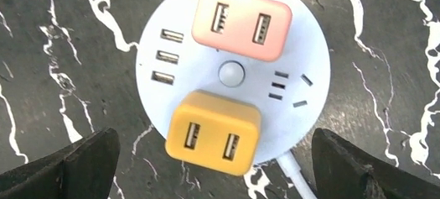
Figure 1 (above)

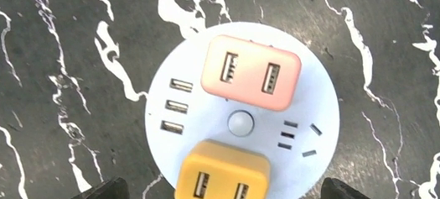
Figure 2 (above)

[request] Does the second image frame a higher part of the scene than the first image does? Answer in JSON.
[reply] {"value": "yes"}
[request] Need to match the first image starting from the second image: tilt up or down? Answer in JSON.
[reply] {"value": "down"}
